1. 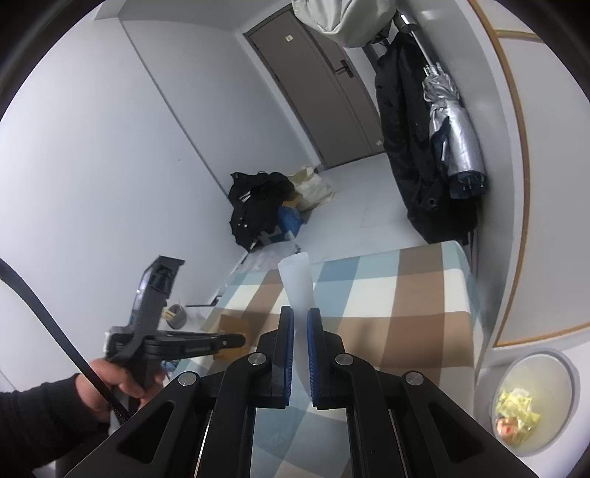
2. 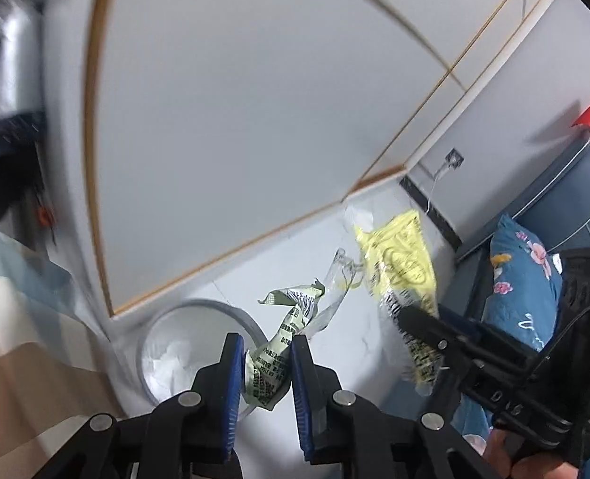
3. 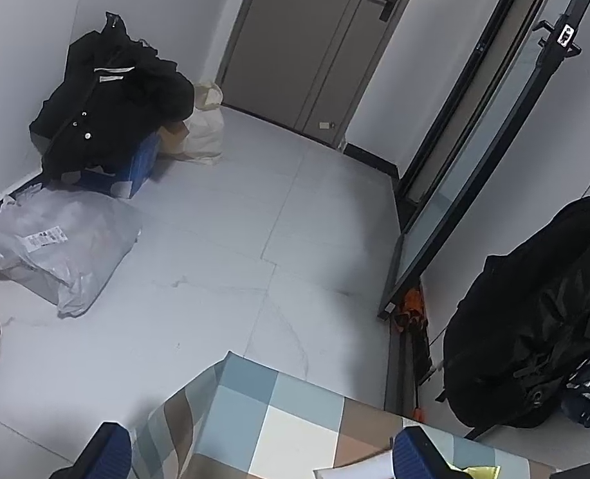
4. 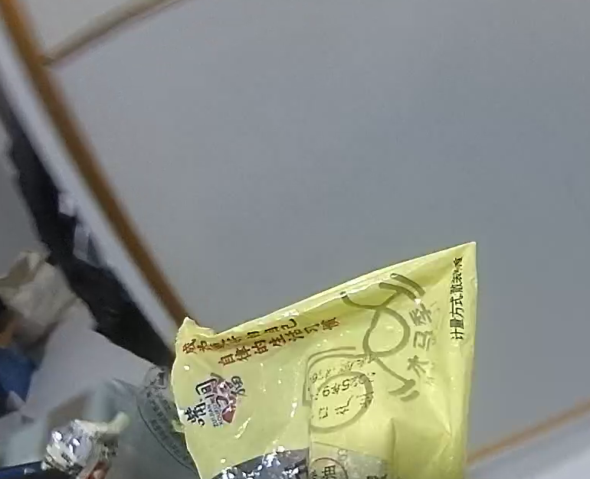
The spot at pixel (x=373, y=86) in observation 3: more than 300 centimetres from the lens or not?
no
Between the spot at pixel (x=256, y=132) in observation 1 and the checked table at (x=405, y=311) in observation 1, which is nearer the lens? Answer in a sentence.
Out of the checked table at (x=405, y=311) in observation 1 and the spot at pixel (x=256, y=132) in observation 1, closest to the camera is the checked table at (x=405, y=311) in observation 1.
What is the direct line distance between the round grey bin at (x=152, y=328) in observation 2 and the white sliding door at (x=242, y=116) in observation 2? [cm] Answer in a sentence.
The real-world distance between the round grey bin at (x=152, y=328) in observation 2 and the white sliding door at (x=242, y=116) in observation 2 is approximately 31.2 centimetres.
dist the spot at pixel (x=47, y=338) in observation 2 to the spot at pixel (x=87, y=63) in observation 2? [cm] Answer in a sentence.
Measured in 3D, the distance from the spot at pixel (x=47, y=338) in observation 2 to the spot at pixel (x=87, y=63) in observation 2 is 22.6 centimetres.
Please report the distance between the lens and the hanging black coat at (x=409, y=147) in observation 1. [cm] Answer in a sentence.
Measured from the camera, the hanging black coat at (x=409, y=147) in observation 1 is 34.7 centimetres away.
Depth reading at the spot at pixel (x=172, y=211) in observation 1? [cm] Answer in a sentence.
Looking through the camera, the spot at pixel (x=172, y=211) in observation 1 is about 109.6 centimetres away.
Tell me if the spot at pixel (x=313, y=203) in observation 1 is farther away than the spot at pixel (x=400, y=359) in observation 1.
yes
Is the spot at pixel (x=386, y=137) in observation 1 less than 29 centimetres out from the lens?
no
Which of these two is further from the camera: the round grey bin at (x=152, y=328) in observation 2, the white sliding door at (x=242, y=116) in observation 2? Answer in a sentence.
Between the round grey bin at (x=152, y=328) in observation 2 and the white sliding door at (x=242, y=116) in observation 2, the one lying at greater depth is the round grey bin.
